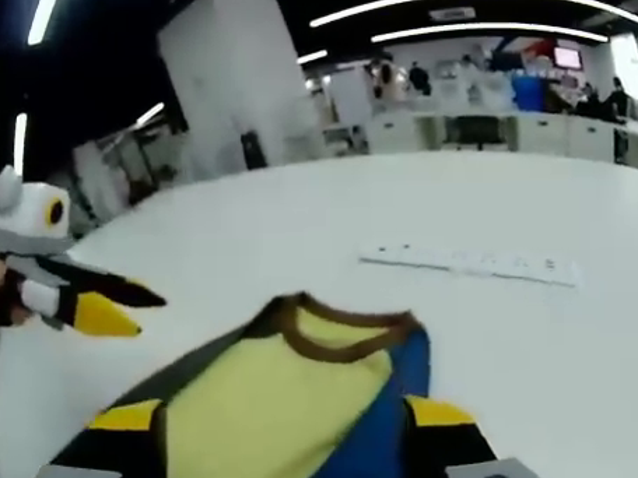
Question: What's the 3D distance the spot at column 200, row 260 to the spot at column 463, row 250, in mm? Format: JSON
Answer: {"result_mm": 452}

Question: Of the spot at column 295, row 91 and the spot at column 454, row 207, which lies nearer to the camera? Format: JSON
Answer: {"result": "spot at column 454, row 207"}

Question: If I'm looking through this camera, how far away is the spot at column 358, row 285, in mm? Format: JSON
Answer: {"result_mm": 348}

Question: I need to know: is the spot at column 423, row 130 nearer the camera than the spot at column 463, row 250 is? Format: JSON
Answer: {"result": false}

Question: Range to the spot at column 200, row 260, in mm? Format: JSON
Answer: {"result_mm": 536}

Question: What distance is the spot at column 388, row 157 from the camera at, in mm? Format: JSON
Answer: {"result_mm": 894}

